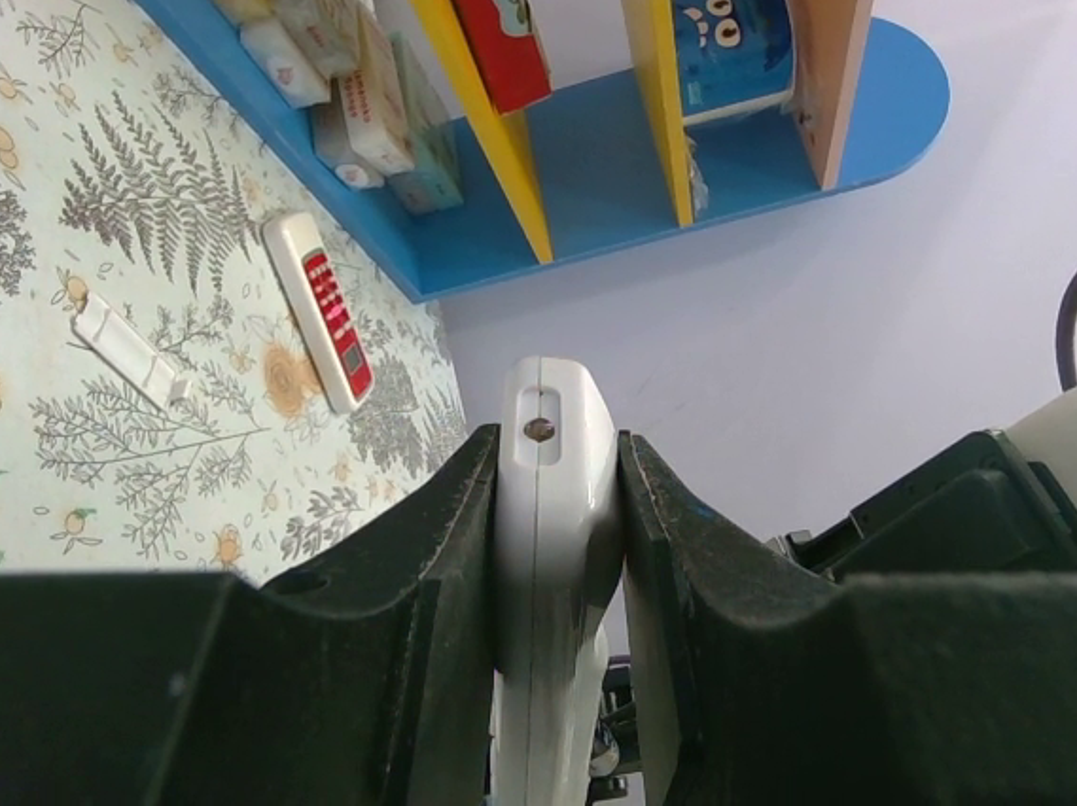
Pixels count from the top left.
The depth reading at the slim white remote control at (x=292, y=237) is 46 cm.
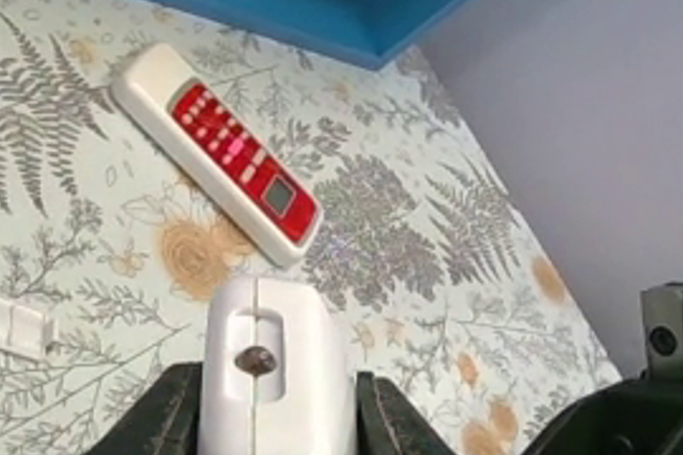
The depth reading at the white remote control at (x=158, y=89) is 50 cm.
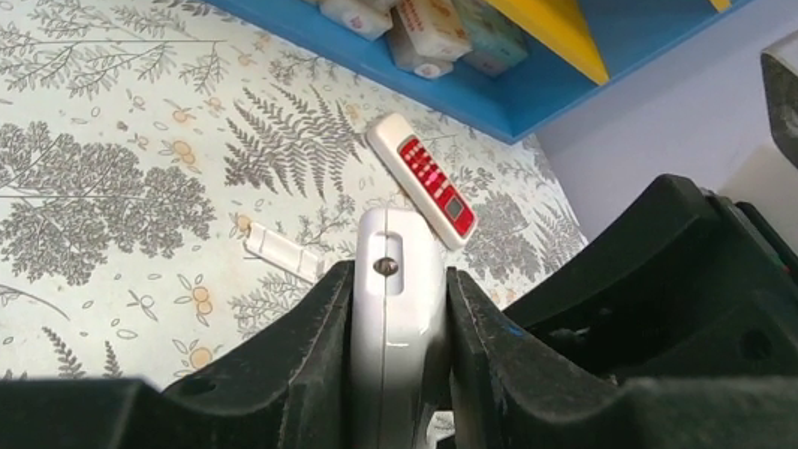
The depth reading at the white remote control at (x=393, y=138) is 52 cm.
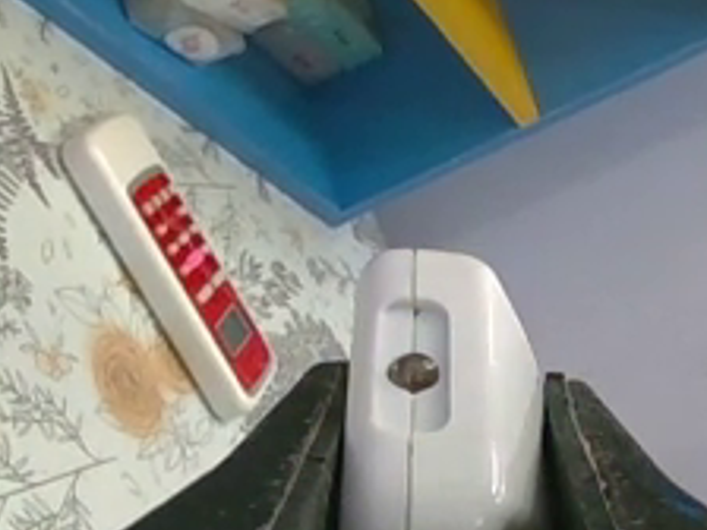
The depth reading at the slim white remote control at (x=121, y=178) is 49 cm.
